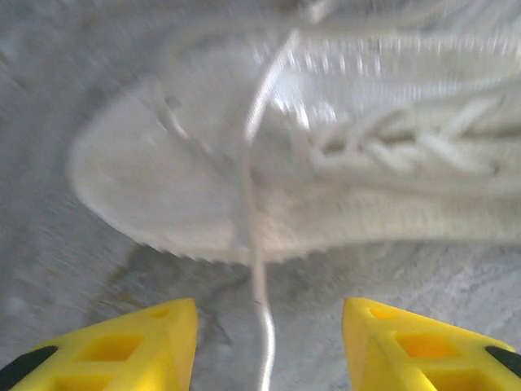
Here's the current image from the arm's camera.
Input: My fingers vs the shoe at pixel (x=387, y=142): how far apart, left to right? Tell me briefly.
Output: From here, 3.3cm to the right.
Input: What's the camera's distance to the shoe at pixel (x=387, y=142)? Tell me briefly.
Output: Maybe 9.0cm.
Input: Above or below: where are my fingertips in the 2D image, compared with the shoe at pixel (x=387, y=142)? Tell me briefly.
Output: In the 2D image, the fingertips are below the shoe at pixel (x=387, y=142).
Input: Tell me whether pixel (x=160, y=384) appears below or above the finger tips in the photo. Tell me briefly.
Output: Pixel (x=160, y=384) appears below the finger tips in the photo.
